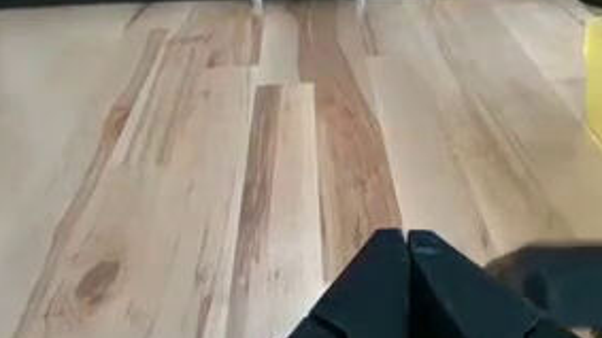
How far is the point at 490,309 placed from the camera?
75mm

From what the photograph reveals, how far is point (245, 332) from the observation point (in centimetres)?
31.4

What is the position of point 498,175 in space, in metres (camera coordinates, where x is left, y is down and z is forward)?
(-0.120, 0.004, 0.409)

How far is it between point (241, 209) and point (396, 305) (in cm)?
32.3

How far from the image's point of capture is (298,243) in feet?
1.203

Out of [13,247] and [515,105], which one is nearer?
[13,247]

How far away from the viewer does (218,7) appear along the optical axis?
0.717 m

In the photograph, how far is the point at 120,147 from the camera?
0.469 metres

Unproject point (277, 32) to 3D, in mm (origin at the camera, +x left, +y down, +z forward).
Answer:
(21, -128, 644)

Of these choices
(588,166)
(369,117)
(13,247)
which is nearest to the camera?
(13,247)

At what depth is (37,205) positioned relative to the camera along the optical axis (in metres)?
0.415

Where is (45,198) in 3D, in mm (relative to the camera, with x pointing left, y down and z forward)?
(151, 17, 419)

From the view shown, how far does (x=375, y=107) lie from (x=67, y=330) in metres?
0.267

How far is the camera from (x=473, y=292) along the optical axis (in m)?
0.080

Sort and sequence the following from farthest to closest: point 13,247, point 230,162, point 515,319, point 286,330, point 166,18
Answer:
point 166,18
point 230,162
point 13,247
point 286,330
point 515,319

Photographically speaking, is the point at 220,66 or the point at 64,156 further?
the point at 220,66

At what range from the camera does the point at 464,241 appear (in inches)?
14.07

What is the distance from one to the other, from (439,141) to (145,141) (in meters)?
0.198

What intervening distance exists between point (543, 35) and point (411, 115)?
200mm

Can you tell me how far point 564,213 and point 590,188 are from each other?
34 millimetres

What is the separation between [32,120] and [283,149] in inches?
7.64

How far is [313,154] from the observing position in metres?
0.447

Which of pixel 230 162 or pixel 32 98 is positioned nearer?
pixel 230 162
